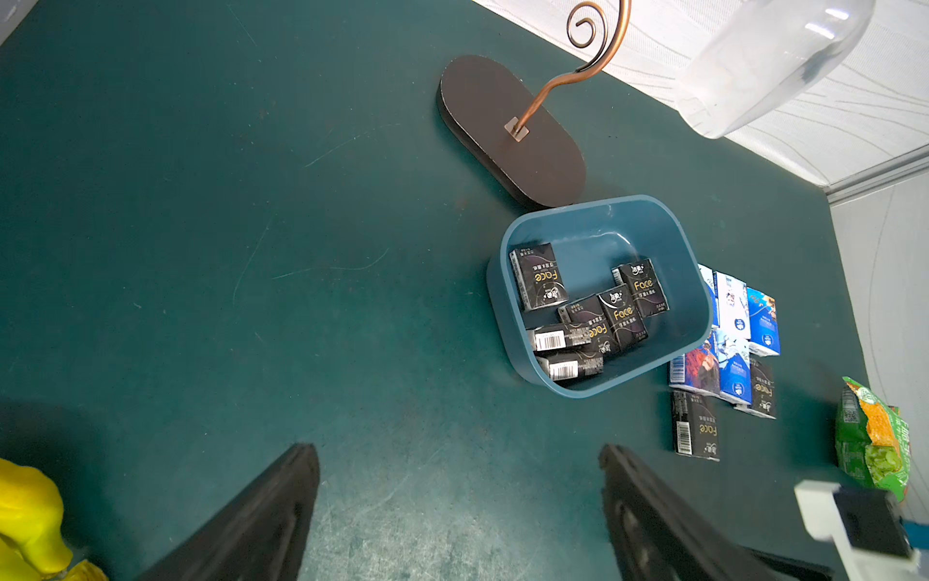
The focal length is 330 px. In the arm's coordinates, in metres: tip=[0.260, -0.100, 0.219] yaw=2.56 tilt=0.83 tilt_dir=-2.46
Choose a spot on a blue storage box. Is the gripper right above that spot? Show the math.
Blue storage box: at (601, 235)
Going straight down, the gripper lands at: (386, 419)
Error right in the picture ≈ 0.246 m
Error up in the picture ≈ 0.193 m
Picture right, in the arm's axes = (cos(yaw), sin(yaw)) = (cos(2.56), sin(2.56)) = (-0.836, 0.549)
Picture up, in the arm's axes = (-sin(yaw), cos(yaw)) = (-0.549, -0.836)
Move = error right × picture right + error up × picture up = 0.246 × (-0.836, 0.549) + 0.193 × (-0.549, -0.836) = (-0.312, -0.026) m
Target = tip + move = (0.260, -0.100) + (-0.312, -0.026) = (-0.052, -0.126) m
Distance to move = √((-0.312)² + (-0.026)²) = 0.313 m
Lined up (within 0.02 m)? 0.313 ≥ 0.02, so no
